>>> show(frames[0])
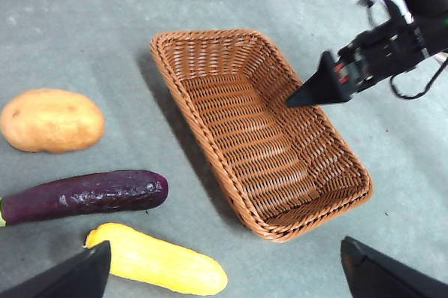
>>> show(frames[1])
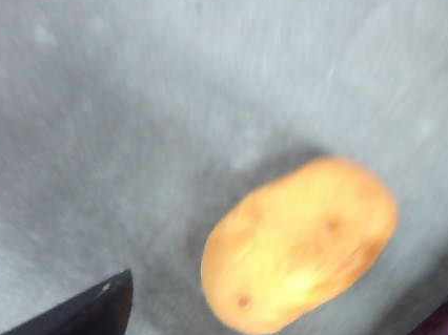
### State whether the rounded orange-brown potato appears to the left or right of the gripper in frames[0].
Left.

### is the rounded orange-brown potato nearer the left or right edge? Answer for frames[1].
Right.

